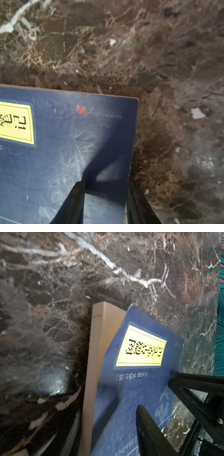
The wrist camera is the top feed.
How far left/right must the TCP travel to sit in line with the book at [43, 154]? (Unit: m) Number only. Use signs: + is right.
-0.047
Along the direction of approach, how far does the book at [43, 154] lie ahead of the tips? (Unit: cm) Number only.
1.5
